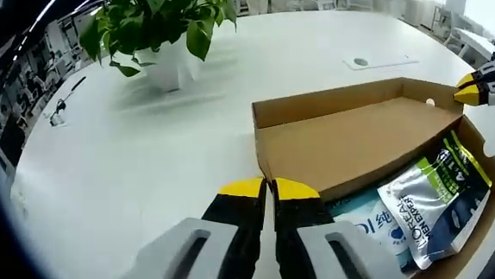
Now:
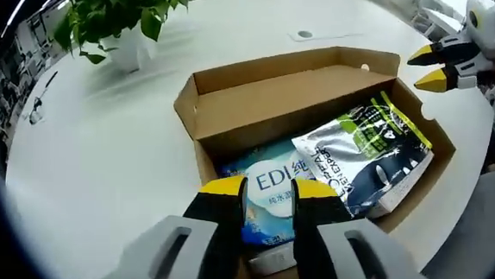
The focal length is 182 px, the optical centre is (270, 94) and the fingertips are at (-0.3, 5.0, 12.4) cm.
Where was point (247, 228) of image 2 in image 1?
out of view
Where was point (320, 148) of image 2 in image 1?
[404, 197]
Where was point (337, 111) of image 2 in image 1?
[417, 156]
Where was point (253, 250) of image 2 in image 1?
out of view
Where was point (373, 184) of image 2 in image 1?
[449, 229]
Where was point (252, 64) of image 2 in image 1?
[317, 96]
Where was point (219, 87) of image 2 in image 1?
[280, 121]
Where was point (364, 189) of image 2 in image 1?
[441, 235]
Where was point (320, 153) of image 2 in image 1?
[404, 202]
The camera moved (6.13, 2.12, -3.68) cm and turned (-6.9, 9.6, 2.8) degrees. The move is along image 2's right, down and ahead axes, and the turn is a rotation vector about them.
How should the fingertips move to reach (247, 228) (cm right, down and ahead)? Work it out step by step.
In image 1: out of view, so can't triangulate
Depth: about 14.7 cm
Right of the camera: about -2.3 cm
Down from the camera: about 13.6 cm
From the fingertips = (right, down, depth) - fingertips = (-2.3, 13.6, 14.7) - (-0.3, 5.0, 12.4) = (-2.0, 8.6, 2.3) cm
Between the fingers? no
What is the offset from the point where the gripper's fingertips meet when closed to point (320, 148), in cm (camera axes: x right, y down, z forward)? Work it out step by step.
In image 1: (404, 197)
Lens distortion: too large to triangulate
Depth: about 19.7 cm
Right of the camera: about 5.7 cm
Down from the camera: about 6.2 cm
From the fingertips = (right, down, depth) - fingertips = (5.7, 6.2, 19.7) - (-0.3, 5.0, 12.4) = (6.0, 1.2, 7.3) cm
Between the fingers? no
